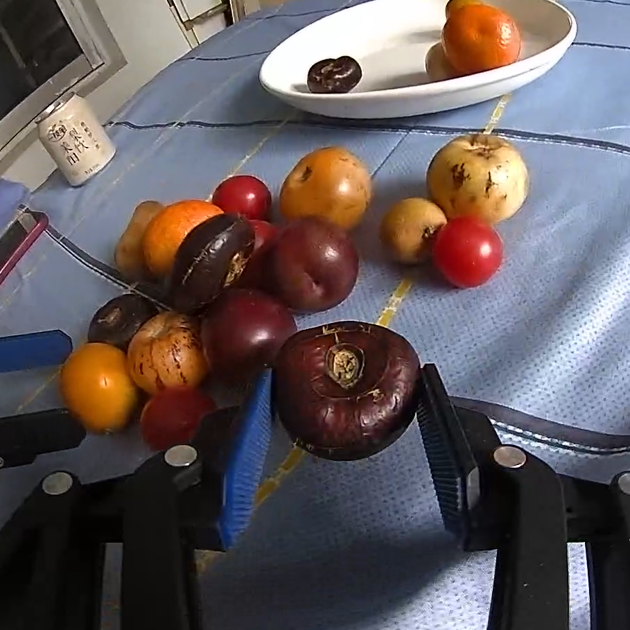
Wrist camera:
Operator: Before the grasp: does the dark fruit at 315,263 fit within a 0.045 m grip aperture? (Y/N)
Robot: Y
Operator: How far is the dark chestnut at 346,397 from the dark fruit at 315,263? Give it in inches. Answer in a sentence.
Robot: Taking depth into account, the dark chestnut at 346,397 and the dark fruit at 315,263 are 2.6 in apart.
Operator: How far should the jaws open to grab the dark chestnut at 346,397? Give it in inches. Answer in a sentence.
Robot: A gripper closing on the dark chestnut at 346,397 needs an opening of about 1.5 in.
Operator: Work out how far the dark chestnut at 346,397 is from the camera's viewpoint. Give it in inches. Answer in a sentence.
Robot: The camera sees the dark chestnut at 346,397 at a depth of 4.3 in.
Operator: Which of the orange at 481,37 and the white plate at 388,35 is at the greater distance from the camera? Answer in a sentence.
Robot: Comparing the orange at 481,37 with the white plate at 388,35, the object at greater depth is the white plate.
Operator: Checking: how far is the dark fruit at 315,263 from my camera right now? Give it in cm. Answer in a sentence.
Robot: The dark fruit at 315,263 has a depth from the camera of 16.2 cm.
